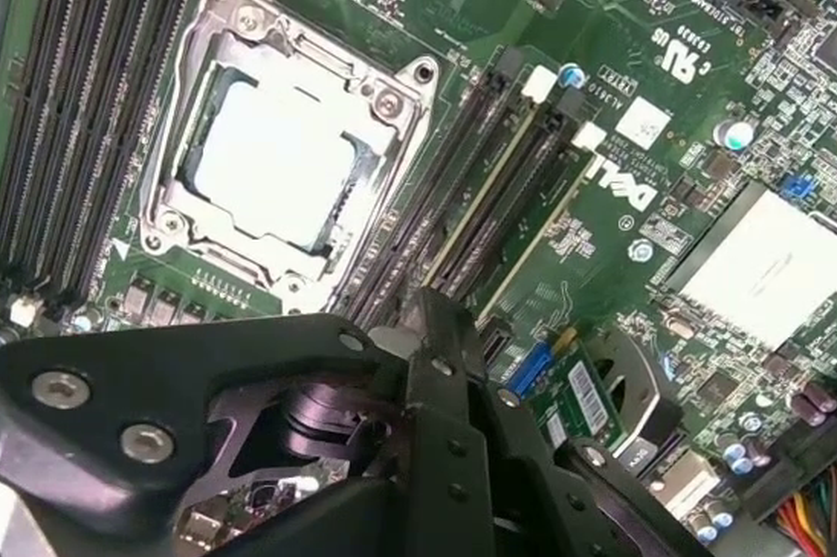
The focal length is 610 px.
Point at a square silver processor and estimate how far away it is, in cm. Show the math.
Pixel: (292, 144)
Opposite edges: (241, 276), (323, 35)
Apparent span = √((323 - 241)² + (276 - 35)²) = 255 px
True span ≈ 8.3 cm
Distance = focal length × true span / apparent span = 610 × 8.3 / 255 = 19.9 cm
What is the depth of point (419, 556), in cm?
7.0
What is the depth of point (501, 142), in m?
0.19
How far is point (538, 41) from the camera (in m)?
0.18
